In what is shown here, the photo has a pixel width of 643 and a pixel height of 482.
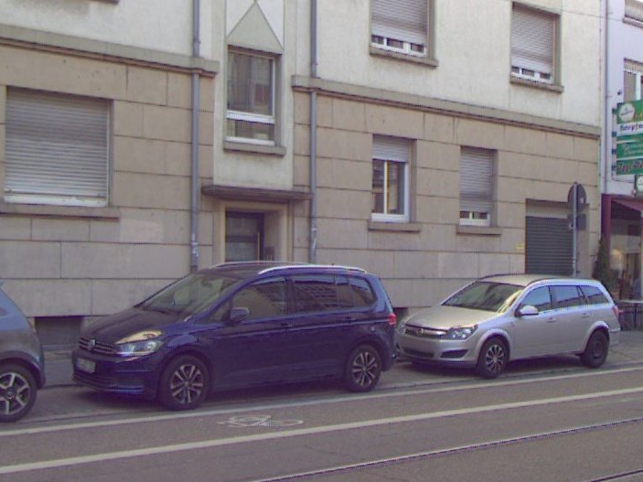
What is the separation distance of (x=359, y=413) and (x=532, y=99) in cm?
1311

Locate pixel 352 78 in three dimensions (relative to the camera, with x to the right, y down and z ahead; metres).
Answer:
(0.58, -2.99, 17.30)

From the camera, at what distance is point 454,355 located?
13.6m

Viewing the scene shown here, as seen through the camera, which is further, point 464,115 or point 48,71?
point 464,115

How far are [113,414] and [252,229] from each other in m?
7.29

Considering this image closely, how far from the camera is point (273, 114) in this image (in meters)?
16.2

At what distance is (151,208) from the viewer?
14555 millimetres

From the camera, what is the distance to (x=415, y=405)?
1001 cm

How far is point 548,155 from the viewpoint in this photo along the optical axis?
21059 millimetres

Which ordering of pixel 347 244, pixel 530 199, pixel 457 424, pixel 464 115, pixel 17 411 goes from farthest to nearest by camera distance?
1. pixel 530 199
2. pixel 464 115
3. pixel 347 244
4. pixel 17 411
5. pixel 457 424

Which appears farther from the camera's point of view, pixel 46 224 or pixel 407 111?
pixel 407 111

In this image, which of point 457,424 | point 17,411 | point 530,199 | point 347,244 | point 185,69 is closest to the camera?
point 457,424

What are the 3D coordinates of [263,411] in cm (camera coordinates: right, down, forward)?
(-63, 177, 971)

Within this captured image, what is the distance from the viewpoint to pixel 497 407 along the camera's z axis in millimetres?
9695

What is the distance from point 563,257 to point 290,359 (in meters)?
12.4

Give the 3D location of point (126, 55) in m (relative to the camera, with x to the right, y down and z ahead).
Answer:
(-3.10, -2.83, 14.28)

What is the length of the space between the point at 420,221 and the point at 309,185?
117 inches

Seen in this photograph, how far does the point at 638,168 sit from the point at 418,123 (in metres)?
8.03

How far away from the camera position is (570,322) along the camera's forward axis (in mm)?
15167

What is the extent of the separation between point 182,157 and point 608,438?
8.98 metres

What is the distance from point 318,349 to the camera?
11.6 meters

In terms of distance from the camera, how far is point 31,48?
13346mm

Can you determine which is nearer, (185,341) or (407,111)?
(185,341)
